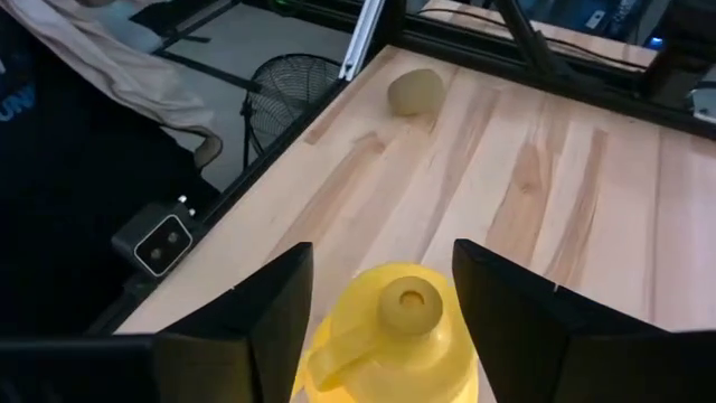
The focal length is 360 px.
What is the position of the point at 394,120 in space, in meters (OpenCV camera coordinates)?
(0.046, -0.093, 0.440)

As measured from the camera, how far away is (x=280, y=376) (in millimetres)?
74

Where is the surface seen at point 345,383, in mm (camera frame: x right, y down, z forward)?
(-3, 53, 105)

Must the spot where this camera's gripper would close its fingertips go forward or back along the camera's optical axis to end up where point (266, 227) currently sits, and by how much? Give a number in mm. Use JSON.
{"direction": "forward", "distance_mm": 235}

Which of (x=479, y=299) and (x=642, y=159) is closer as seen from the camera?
(x=479, y=299)

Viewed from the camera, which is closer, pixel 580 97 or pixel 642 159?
pixel 642 159

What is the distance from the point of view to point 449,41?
528mm

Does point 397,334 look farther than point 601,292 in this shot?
No

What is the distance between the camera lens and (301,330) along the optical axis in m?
0.09

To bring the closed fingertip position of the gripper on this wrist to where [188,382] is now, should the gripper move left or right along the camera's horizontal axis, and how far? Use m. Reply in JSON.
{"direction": "left", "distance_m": 0.030}

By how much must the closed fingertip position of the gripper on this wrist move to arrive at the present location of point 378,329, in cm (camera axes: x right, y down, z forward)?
(-0.4, 1.7, -1.1)

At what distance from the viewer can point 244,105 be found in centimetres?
120.9

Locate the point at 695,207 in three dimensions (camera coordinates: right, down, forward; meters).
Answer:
(0.343, 0.010, 0.364)

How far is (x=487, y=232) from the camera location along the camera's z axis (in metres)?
0.34

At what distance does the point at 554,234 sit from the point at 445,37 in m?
0.34

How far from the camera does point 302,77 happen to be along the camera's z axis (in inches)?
40.65

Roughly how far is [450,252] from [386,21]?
0.36 meters

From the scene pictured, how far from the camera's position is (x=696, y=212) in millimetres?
360

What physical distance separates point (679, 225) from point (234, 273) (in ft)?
1.39

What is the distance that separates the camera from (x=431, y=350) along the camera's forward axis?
0.327 ft

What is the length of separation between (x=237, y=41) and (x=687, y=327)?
229.6 centimetres

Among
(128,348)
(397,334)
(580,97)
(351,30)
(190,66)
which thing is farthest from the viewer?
(190,66)

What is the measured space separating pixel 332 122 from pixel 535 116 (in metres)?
0.25

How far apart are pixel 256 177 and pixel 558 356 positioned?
35.2 centimetres

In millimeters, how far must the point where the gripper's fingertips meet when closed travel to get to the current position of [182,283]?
260

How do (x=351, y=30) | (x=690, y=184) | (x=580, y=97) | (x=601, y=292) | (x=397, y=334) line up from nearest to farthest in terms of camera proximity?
(x=397, y=334), (x=601, y=292), (x=690, y=184), (x=580, y=97), (x=351, y=30)

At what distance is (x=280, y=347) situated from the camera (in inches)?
2.89
